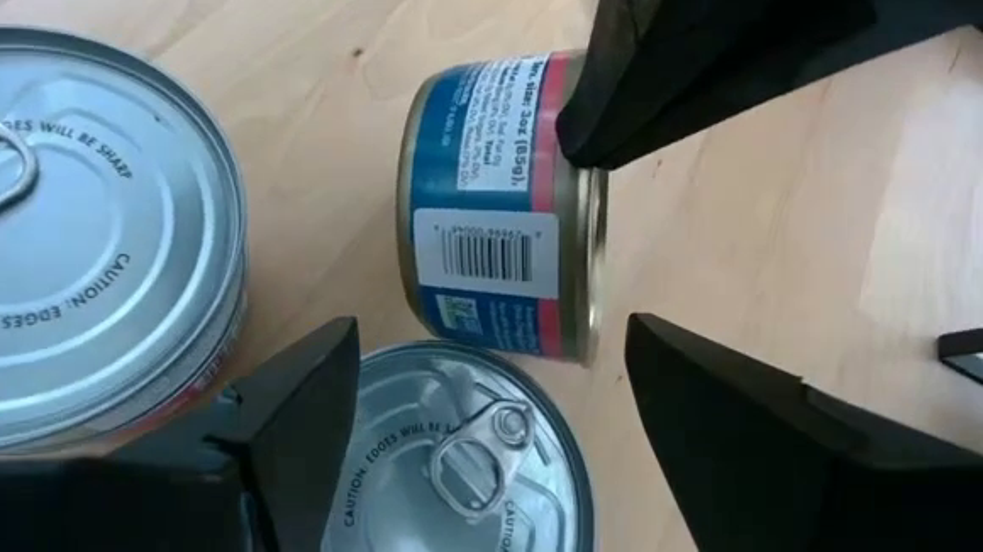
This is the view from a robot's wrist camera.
L/R of the red can near [51, 232] w.r.t. gripper: left
offset from gripper axis to the upright silver-lidded can near [458, 449]: left: 0.005 m, then down: 0.045 m
fingertip plane to the red can near [51, 232]: 0.006 m
lens-to-upright silver-lidded can near [458, 449] distance: 0.145 m
